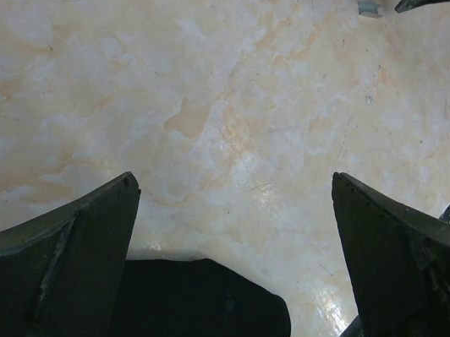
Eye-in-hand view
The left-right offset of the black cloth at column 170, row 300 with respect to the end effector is 4 centimeters left.
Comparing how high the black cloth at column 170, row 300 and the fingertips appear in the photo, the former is lower.
